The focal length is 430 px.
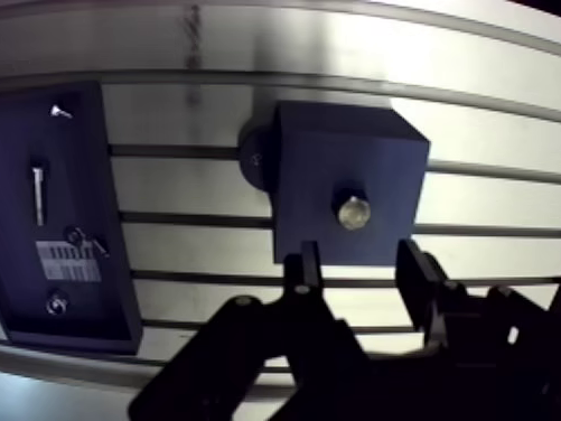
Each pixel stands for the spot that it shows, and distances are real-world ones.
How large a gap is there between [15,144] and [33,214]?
0.052 m

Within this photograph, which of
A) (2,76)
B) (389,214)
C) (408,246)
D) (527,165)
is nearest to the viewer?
(408,246)

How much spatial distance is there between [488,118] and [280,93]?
14.5 cm

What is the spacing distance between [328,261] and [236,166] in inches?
3.69

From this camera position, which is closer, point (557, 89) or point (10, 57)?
point (10, 57)

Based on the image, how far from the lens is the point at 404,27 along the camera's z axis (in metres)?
0.241

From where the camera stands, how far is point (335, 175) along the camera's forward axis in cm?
20.9

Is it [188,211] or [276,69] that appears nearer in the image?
[276,69]

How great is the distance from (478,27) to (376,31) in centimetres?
7.5

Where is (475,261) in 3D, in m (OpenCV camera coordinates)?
(0.158, 0.041, 0.323)

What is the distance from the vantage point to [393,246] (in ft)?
0.746

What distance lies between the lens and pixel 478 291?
338mm

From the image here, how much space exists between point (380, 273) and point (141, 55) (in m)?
0.232

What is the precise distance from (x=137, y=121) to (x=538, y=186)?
299 millimetres

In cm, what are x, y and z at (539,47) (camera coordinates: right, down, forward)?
(18.5, -11.7, 25.1)

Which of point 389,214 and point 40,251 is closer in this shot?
point 389,214

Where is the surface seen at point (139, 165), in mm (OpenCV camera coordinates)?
(-94, -30, 277)

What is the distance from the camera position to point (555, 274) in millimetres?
335

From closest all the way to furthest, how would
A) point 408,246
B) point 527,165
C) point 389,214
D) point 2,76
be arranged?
point 408,246
point 389,214
point 2,76
point 527,165

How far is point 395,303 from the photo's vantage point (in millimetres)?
339

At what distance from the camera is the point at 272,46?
0.804 feet

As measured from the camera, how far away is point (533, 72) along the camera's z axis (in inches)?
9.96

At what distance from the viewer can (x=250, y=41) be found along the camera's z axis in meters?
0.243
